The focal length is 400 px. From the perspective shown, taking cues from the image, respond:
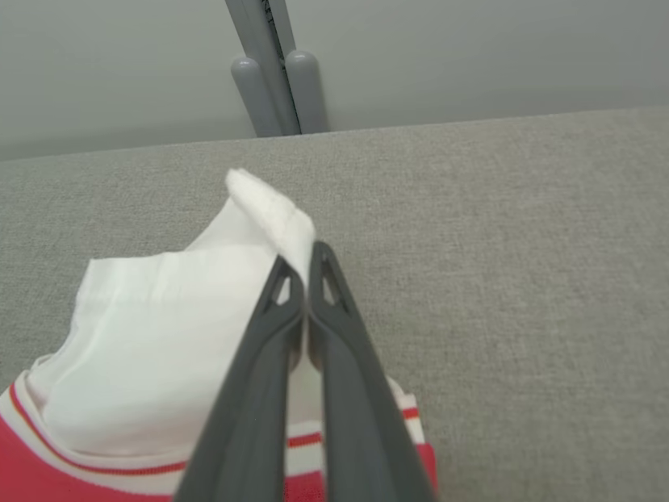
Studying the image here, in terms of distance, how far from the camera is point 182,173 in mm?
237

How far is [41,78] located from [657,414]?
67.7cm

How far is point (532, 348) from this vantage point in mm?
161

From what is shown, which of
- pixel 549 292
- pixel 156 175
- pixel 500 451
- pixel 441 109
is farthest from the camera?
pixel 441 109

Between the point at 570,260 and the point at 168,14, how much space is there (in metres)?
0.45

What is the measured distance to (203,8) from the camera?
0.40 meters

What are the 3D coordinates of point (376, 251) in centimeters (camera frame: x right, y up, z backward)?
(2.0, 0.0, -19.0)

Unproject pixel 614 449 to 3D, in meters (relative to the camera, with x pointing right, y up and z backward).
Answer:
(0.098, -0.069, -0.142)

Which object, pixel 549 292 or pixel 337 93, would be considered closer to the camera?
pixel 549 292

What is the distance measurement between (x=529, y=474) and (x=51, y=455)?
0.17 m

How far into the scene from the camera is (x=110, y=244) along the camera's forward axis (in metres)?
0.21

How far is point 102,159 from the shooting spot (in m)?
0.26

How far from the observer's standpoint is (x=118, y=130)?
57.2cm

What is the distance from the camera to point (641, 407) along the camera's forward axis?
14.8cm

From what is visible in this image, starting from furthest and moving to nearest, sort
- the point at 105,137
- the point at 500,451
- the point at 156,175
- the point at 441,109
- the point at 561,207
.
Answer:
1. the point at 105,137
2. the point at 441,109
3. the point at 156,175
4. the point at 561,207
5. the point at 500,451

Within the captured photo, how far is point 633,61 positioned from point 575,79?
58 mm

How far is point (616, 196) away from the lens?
19.4 cm

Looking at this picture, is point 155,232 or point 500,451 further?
point 155,232

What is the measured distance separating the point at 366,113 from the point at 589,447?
1.563ft

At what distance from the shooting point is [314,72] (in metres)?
0.47

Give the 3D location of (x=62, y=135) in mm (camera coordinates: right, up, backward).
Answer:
(-432, 183, -585)

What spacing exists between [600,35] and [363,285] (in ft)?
1.43

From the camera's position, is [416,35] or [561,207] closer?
[561,207]
